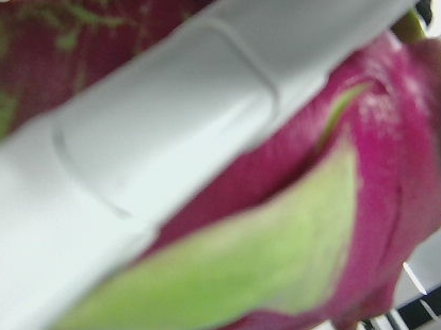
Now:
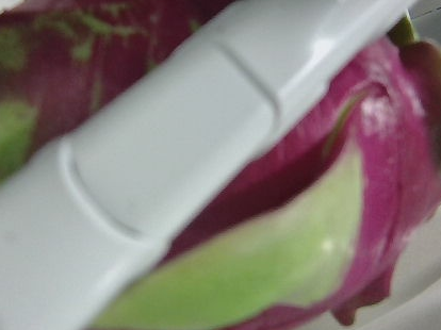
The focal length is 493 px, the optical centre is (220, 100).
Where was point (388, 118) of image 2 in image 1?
moved
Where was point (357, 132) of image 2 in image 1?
moved
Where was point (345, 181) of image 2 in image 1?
moved
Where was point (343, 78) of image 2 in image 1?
moved
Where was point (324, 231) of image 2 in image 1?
moved
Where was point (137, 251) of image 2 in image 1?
moved
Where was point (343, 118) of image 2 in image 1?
moved
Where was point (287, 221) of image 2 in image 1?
moved
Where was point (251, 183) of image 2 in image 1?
moved
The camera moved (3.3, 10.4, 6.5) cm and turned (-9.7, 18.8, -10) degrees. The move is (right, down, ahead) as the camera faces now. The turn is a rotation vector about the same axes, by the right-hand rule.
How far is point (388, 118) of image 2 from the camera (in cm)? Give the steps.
In image 1: it moved, so can't triangulate
Depth ≈ 8.4 cm
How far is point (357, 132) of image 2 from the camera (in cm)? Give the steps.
In image 1: it moved, so can't triangulate
Depth ≈ 8.1 cm
